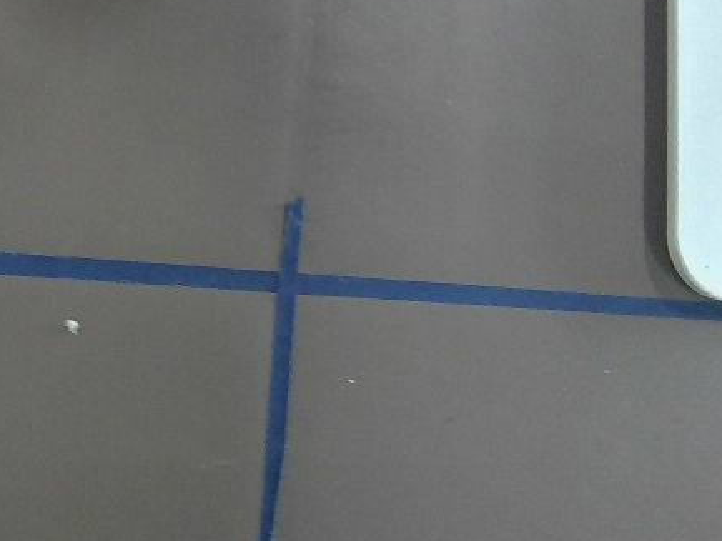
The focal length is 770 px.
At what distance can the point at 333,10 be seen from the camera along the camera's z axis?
1.222ft

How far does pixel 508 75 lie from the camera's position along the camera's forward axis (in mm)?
400

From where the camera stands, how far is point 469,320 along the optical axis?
1.259ft

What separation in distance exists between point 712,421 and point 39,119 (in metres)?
0.37

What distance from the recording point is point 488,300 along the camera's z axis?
38.8 cm

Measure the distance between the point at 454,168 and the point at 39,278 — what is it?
202 millimetres

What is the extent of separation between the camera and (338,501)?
0.36 m

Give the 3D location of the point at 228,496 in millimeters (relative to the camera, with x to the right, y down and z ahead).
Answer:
(-58, 100, 341)

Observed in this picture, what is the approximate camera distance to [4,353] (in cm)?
31.6

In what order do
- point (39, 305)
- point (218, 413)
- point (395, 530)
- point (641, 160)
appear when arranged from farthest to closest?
point (641, 160) > point (395, 530) > point (218, 413) > point (39, 305)

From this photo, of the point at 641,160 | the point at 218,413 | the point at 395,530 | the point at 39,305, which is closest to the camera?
the point at 39,305

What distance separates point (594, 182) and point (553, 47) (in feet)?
0.24

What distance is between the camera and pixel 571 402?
39.8 cm

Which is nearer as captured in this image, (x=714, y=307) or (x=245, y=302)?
(x=245, y=302)

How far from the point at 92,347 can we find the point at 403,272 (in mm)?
147

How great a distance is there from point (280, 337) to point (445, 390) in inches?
3.35

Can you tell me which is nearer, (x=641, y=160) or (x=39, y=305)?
(x=39, y=305)

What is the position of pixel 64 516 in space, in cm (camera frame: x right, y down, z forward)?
(-12.4, 10.3, 31.9)

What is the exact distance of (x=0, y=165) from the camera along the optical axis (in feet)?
1.05

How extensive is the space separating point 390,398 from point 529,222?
115mm

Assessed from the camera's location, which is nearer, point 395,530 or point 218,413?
point 218,413

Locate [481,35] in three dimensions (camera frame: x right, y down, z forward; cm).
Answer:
(6.1, -12.0, 39.7)

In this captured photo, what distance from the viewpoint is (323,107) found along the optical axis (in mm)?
367
